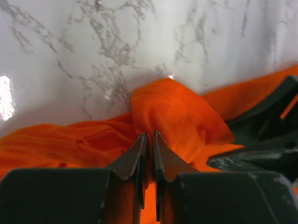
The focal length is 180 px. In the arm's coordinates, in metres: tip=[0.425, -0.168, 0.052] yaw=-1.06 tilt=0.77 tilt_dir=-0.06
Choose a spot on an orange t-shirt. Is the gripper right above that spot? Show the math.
Orange t-shirt: pixel (172, 107)
Where the gripper would land: (145, 132)
Error right in the image: about 0.034 m
Error up in the image: about 0.016 m
Image right, in the arm's axes = (cos(yaw), sin(yaw)) = (cos(-1.06), sin(-1.06)) = (0.489, -0.872)
Image up, in the arm's axes = (-sin(yaw), cos(yaw)) = (0.872, 0.489)
Move = error right * image right + error up * image up = 0.034 * (0.489, -0.872) + 0.016 * (0.872, 0.489) = (0.031, -0.022) m
New position = tip + move = (0.425, -0.168) + (0.031, -0.022) = (0.456, -0.190) m
Distance to move = sqrt(0.031^2 + (-0.022)^2) = 0.038 m
Lined up (within 0.02 m)? 0.038 >= 0.02, so no
